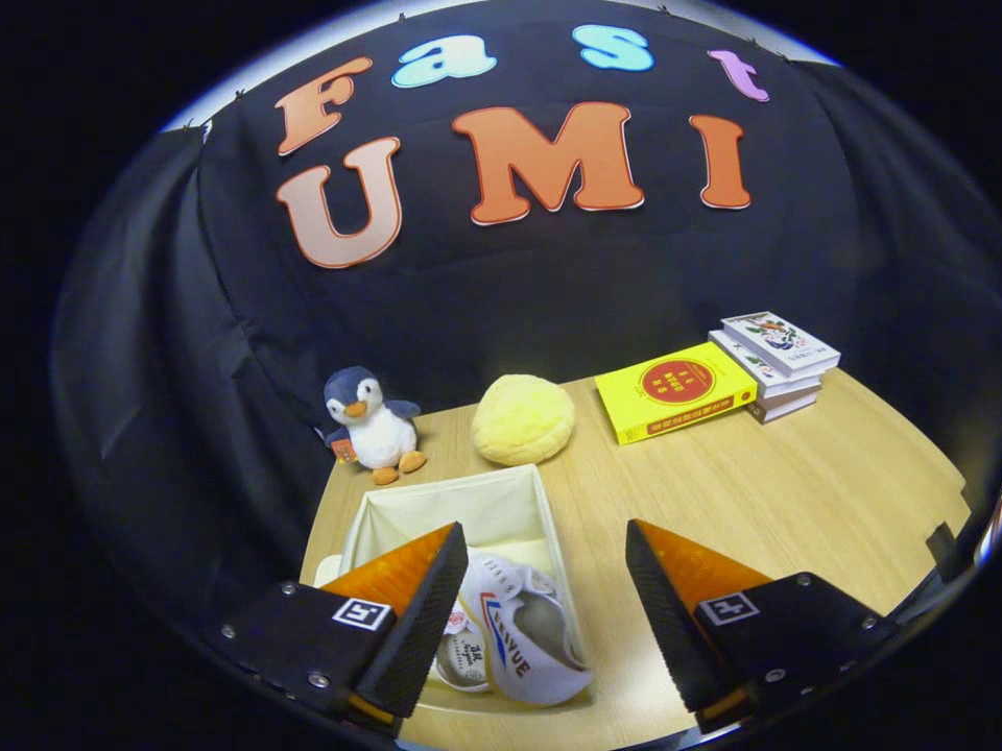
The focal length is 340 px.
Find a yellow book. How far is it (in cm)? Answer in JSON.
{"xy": [676, 390], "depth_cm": 56.2}
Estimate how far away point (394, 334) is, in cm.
71.9
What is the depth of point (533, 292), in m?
0.692
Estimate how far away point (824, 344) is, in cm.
52.4
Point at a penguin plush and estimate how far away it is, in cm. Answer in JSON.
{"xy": [373, 422], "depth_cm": 51.3}
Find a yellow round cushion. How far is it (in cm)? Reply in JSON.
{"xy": [523, 419], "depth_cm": 48.8}
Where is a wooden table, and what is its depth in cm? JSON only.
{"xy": [803, 490], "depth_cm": 37.6}
